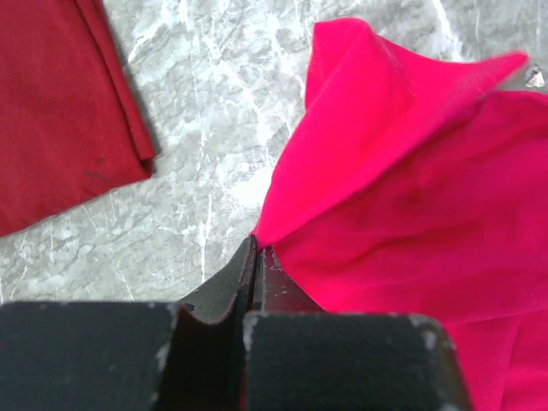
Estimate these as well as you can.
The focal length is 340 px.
**Is the spot at (205, 290) nearer the camera than the spot at (324, 50), or is it the reverse? Return JSON.**
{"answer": "spot at (205, 290)"}

**Is the spot at (357, 171) nearer the camera than the spot at (156, 253), or is it the reverse? Return JSON.**
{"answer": "spot at (357, 171)"}

**Is the spot at (376, 146) nearer the camera than the spot at (112, 42), or is it the reverse? Return JSON.**
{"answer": "spot at (376, 146)"}

**Give the depth of the spot at (17, 89) relative to the camera. Report lengths in m. Return JSON.**
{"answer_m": 0.258}

**How far from the spot at (156, 253) is the spot at (324, 50), in m? Return JSON.**
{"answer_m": 0.194}

**Measure the spot at (376, 146) to the spot at (205, 290), straight line. Report lengths in m. Return JSON.**
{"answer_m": 0.133}

